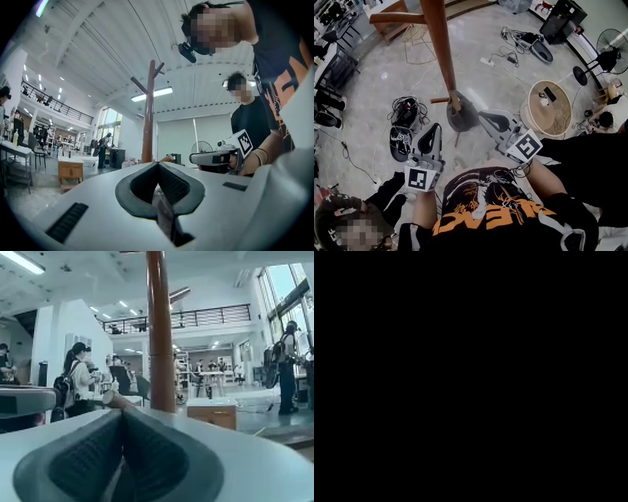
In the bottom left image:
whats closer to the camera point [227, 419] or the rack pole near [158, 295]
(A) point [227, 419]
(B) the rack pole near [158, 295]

B

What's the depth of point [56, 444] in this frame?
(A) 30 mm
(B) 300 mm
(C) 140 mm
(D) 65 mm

D

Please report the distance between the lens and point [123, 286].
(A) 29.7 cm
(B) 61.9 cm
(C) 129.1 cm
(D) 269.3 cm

D

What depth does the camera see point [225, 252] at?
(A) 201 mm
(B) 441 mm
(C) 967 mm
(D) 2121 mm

D

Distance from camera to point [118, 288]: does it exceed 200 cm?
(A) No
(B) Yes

B

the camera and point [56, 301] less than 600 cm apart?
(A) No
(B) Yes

B

